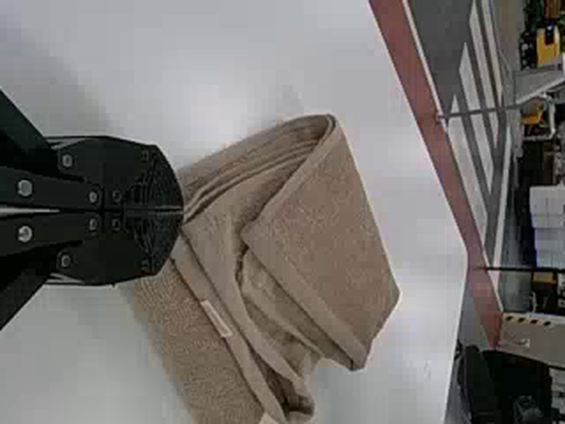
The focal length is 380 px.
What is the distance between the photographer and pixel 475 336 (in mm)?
4589

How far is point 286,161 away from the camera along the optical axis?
295mm

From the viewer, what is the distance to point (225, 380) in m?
0.27

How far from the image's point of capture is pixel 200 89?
277 millimetres

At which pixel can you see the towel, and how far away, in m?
(325, 246), 0.303 m

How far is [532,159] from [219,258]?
30.496ft

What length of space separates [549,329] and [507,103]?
3766 millimetres

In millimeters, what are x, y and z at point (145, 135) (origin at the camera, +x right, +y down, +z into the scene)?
(-84, -48, 244)

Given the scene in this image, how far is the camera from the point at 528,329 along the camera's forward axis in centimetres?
556.1

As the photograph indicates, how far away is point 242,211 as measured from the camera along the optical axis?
26.7cm

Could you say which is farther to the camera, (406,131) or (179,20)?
(406,131)

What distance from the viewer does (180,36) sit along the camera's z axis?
10.39 inches

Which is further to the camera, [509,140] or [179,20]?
[509,140]

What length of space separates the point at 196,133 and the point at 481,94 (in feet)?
18.26

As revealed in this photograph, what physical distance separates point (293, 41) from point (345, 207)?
0.552ft

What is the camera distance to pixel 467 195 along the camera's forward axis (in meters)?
4.26

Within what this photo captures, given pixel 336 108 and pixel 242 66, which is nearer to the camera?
pixel 242 66

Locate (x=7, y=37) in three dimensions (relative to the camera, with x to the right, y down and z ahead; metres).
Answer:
(-0.130, -0.083, 0.189)
